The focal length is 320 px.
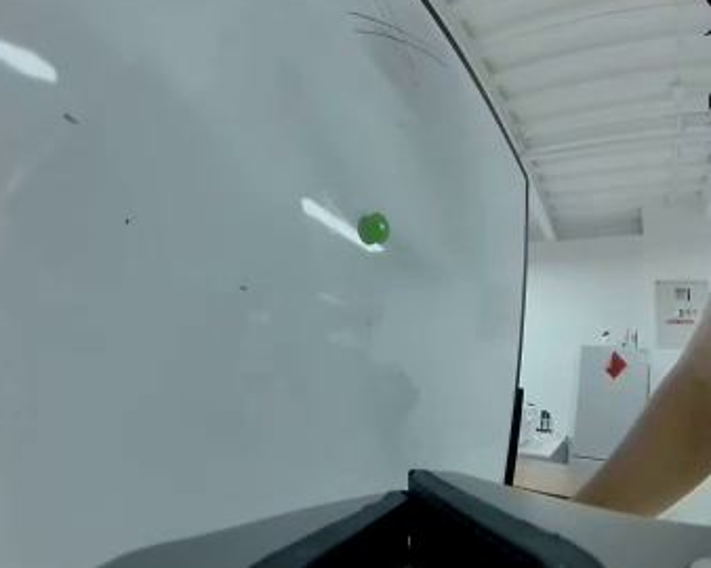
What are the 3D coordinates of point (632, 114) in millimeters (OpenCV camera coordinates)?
(1773, -1212, 1535)

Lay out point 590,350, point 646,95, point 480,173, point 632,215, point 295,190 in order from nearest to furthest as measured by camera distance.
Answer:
point 295,190
point 480,173
point 646,95
point 590,350
point 632,215

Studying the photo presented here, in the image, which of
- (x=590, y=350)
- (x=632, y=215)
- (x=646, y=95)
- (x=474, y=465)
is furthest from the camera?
(x=632, y=215)

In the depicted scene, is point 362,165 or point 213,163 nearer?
point 213,163

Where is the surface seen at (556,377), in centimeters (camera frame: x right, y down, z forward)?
(185.0, 85.0, 248.1)

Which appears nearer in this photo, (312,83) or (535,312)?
(312,83)

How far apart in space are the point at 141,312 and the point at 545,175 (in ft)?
9.901

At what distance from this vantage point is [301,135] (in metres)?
0.254

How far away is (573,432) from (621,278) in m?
1.504

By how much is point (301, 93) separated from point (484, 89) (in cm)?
50.3

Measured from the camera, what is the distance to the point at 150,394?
16.2 cm

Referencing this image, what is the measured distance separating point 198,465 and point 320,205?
8.32 inches

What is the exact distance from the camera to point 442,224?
1.363 ft

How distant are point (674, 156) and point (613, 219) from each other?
1036mm

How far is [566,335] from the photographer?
252.1cm

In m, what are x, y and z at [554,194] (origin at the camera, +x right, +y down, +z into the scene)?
(1.836, -0.897, 2.611)

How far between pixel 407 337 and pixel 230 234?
0.213m

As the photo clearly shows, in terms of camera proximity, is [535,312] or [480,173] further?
[535,312]

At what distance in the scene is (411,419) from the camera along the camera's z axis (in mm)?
338

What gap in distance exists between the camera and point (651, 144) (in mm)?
1673

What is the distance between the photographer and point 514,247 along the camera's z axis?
0.660m

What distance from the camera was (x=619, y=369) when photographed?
1.854m

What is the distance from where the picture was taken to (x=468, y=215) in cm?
47.9
